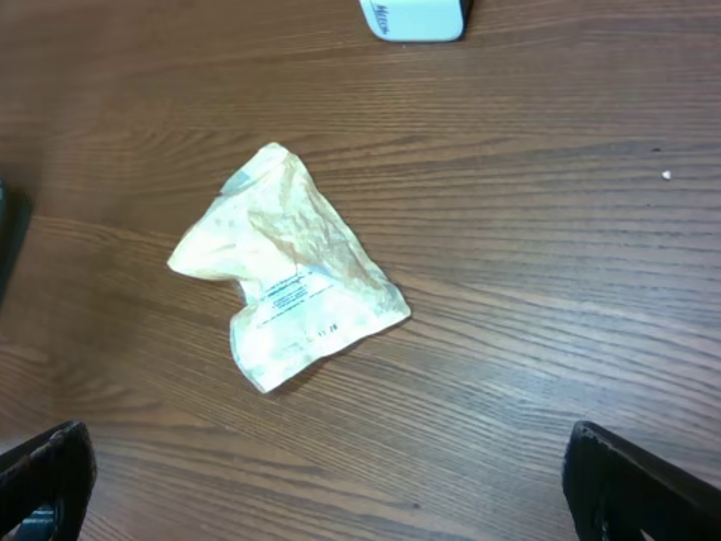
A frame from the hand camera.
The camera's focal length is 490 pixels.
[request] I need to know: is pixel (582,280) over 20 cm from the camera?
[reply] yes
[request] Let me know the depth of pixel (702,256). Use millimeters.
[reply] 317 mm
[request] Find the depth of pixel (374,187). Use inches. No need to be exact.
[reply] 17 in
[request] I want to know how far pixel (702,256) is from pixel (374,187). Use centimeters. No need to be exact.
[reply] 23 cm
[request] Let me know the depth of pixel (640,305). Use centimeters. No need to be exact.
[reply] 32 cm
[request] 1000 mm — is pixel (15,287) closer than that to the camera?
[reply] yes
